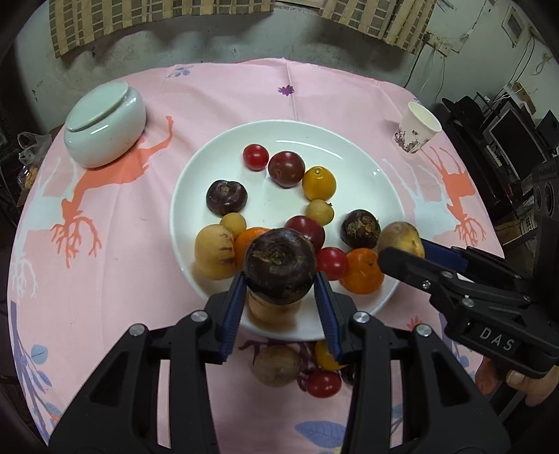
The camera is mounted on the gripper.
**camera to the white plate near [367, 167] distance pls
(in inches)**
Approx. 10 inches.

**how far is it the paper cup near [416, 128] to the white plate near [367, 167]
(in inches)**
Approx. 5 inches.

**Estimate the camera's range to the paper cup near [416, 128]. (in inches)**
Approx. 11 inches.

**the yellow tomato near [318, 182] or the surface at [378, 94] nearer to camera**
The yellow tomato near [318, 182].

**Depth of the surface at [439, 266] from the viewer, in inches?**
Approx. 4 inches.

